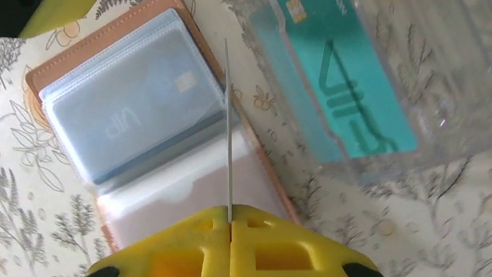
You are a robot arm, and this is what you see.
closest between the card holder @ (143, 102) and the teal credit card @ (334, 51):
teal credit card
the card holder @ (143, 102) grip opening (meters):
0.094
